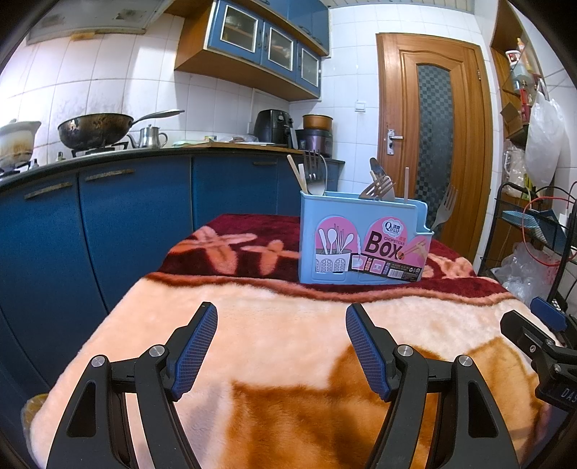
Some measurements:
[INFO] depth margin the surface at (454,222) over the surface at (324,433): 108.1 cm
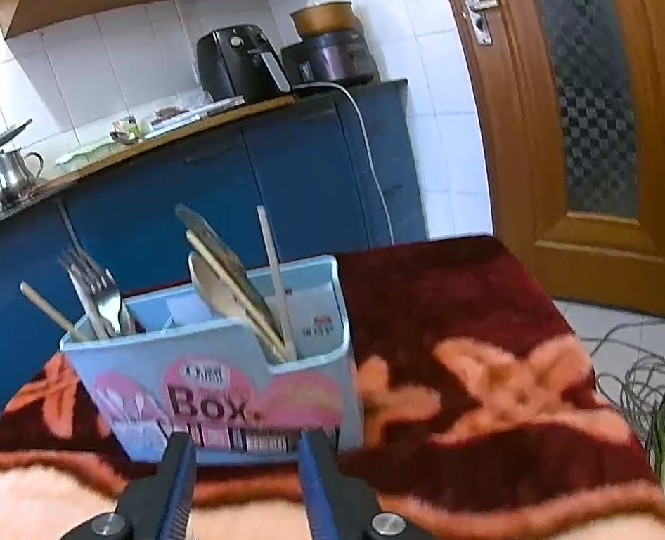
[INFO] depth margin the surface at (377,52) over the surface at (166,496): 140.8 cm
